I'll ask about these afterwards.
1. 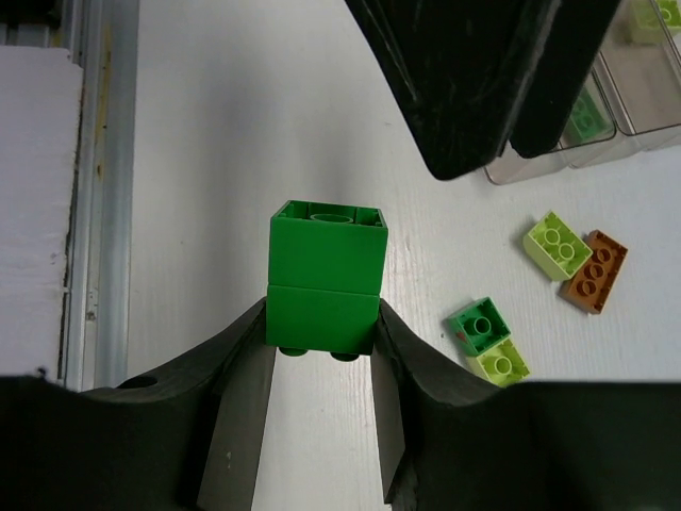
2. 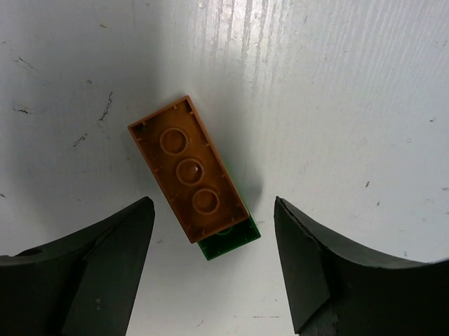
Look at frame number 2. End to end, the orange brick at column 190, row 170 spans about 6.3cm.
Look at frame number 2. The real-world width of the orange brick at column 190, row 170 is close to 3.1cm.
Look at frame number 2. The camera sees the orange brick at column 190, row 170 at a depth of 12.9cm.
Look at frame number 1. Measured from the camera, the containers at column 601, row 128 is 34.0cm away.
